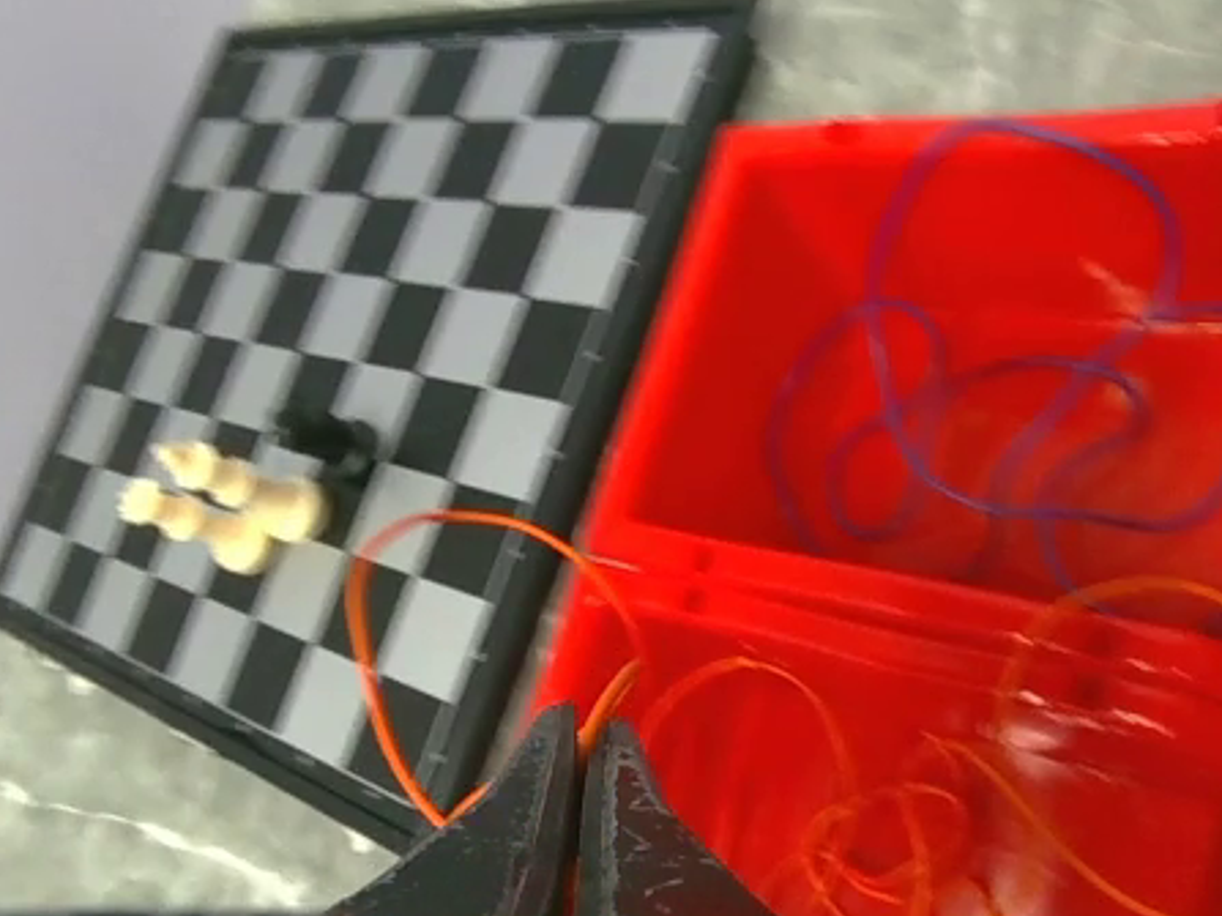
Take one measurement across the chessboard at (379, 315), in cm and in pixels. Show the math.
Physical size ≈ 31.4 cm
Edge pixels: (201, 739), (508, 11)
Apparent size = √((508 − 201)² + (739 − 11)²) = 790 px
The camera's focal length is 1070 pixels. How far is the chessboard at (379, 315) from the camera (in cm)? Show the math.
Depth = focal length × physical size / apparent size = 1070 × 31.4 / 790 = 42.5 cm
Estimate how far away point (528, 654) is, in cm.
36.3
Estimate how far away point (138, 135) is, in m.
0.544
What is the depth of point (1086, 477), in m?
0.287
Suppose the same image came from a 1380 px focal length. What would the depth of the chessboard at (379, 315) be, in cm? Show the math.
Depth = focal length × physical size / apparent size = 1380 × 31.4 / 790 = 54.9 cm
